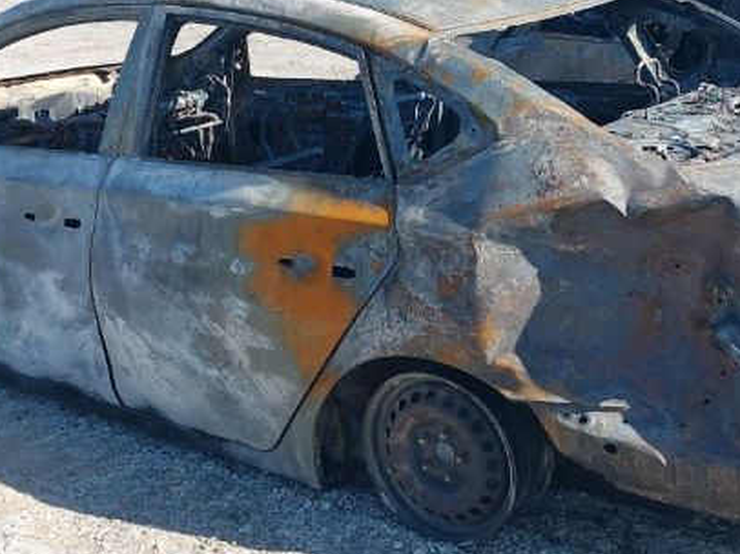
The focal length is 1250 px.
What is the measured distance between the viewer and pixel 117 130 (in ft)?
13.6

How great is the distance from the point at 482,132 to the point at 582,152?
296mm

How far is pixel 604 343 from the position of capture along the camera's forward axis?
3231 millimetres

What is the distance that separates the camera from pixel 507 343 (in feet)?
10.9

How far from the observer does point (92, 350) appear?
4.29 meters

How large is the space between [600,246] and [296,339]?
99 cm

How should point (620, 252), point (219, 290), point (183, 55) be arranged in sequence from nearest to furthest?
point (620, 252) < point (219, 290) < point (183, 55)

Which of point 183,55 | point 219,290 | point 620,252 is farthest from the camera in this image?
point 183,55

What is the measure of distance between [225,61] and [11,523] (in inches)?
81.2

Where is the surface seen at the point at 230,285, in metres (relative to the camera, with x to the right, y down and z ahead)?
(-0.42, 0.02, 3.81)

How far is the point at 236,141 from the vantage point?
512 centimetres

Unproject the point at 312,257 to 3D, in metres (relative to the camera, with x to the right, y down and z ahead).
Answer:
(-0.17, -0.06, 3.63)

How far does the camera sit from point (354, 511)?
393cm

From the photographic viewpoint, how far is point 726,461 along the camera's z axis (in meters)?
3.09

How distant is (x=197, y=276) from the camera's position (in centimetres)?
387

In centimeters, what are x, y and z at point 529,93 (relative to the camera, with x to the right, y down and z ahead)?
(44, -50, 343)

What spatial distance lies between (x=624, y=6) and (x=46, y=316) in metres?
2.41

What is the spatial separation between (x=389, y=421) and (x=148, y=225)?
3.29ft

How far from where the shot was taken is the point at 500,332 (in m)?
3.33

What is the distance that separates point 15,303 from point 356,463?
4.57 ft

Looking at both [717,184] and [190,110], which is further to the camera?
[190,110]

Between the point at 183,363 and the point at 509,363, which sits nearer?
the point at 509,363
